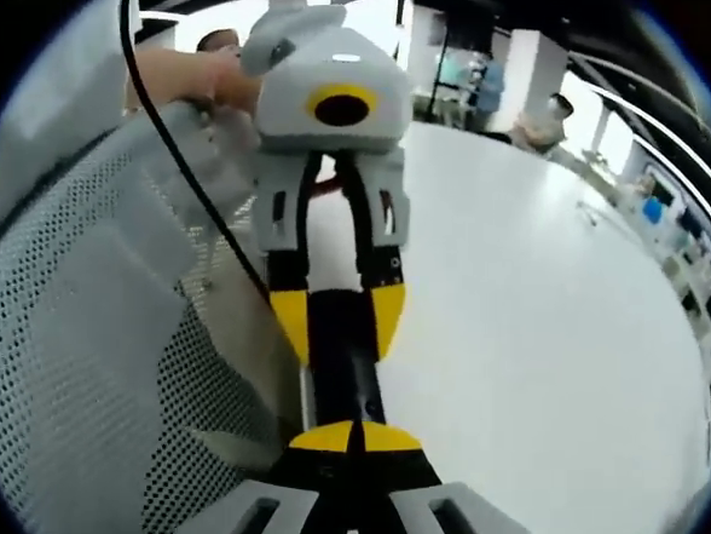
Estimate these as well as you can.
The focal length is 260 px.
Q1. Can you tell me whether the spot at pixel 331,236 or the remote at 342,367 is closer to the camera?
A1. the remote at 342,367

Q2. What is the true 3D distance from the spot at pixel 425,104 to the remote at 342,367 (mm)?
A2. roughly 2306 millimetres

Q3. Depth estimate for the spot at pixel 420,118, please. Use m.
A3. roughly 1.899 metres

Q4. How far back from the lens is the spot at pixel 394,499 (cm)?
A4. roughly 3.9 centimetres

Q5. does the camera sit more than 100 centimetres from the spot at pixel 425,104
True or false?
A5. true

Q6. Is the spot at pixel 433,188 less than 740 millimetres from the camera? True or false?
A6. true

